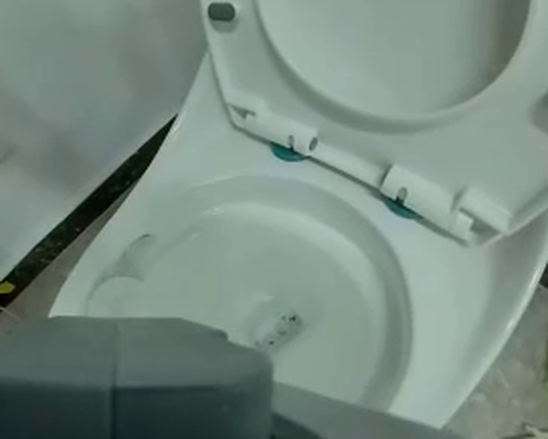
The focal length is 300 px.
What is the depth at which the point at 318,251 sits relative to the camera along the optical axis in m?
0.41

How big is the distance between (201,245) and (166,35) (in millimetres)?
758

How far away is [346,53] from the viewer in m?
0.29

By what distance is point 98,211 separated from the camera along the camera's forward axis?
847 mm

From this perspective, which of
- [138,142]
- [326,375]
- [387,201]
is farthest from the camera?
[138,142]

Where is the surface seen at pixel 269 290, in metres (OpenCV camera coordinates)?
(-0.003, 0.113, 0.512)

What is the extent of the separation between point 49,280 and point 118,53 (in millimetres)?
706

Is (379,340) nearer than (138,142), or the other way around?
(379,340)

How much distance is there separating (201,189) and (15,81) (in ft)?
1.82

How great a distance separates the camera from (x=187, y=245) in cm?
41.4

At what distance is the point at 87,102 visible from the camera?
67.9cm

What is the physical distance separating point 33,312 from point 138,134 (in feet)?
2.12

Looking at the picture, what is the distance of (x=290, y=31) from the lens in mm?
294

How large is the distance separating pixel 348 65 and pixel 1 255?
34.48 inches

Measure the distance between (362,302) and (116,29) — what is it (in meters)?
0.84

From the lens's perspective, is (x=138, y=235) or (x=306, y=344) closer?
(x=138, y=235)

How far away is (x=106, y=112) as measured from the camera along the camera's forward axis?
0.74 metres

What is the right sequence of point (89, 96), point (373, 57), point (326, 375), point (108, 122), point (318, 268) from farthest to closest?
point (108, 122)
point (89, 96)
point (318, 268)
point (326, 375)
point (373, 57)

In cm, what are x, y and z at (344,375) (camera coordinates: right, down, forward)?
(8.9, 17.1, 35.3)

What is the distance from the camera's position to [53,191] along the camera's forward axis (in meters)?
0.68

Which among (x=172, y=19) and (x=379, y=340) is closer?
(x=379, y=340)

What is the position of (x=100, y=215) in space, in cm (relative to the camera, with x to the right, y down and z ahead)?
(-53.6, -1.2, 86.0)

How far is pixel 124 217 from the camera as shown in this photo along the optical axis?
34.9cm
